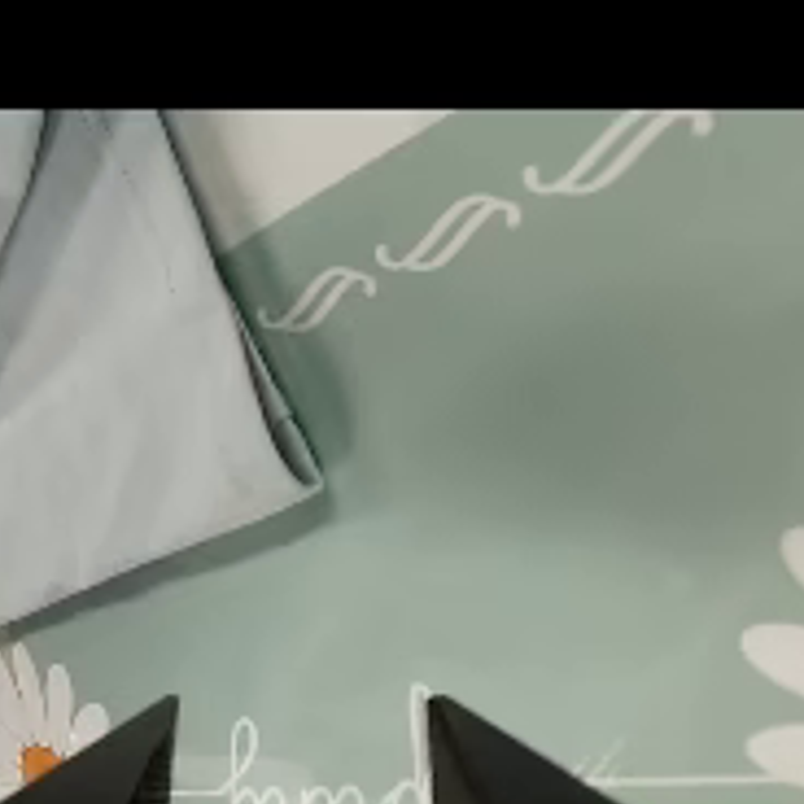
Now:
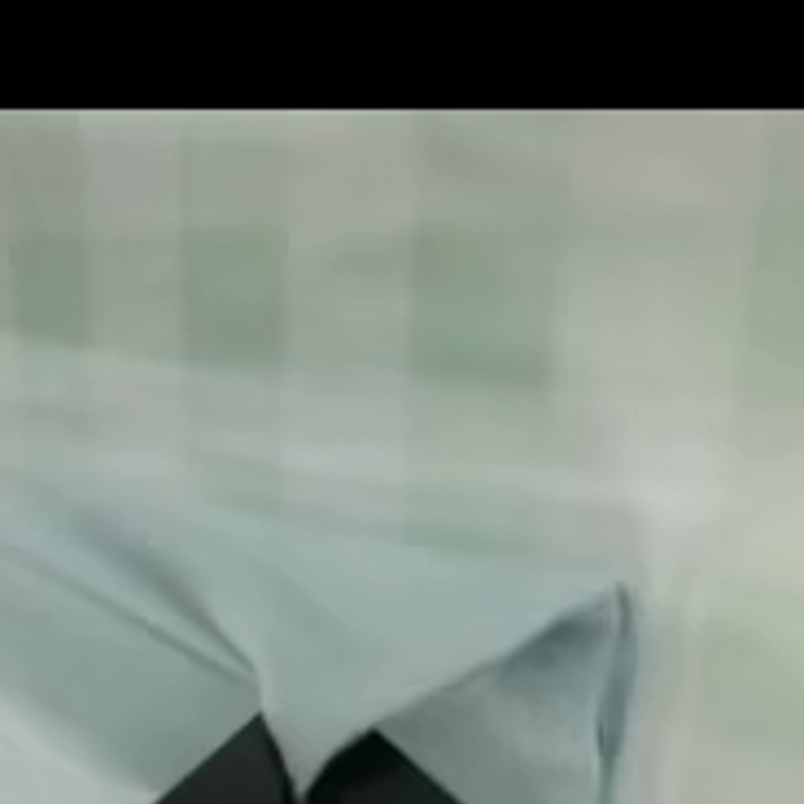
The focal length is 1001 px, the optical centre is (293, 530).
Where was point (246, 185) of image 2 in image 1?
out of view
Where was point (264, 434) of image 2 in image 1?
out of view
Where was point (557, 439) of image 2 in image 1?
out of view
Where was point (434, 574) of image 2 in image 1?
out of view
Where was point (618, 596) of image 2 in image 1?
out of view
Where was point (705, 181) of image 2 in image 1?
out of view
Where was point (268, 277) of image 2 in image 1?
out of view
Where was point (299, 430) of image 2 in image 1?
out of view
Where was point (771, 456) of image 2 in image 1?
out of view
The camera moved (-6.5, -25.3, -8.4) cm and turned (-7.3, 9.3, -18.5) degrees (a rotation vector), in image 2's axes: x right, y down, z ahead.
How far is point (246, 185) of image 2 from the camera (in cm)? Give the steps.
Match in image 1: out of view, so can't triangulate
Depth ≈ 27.4 cm
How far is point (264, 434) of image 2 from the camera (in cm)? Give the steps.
Match in image 1: out of view, so can't triangulate
Depth ≈ 28.8 cm
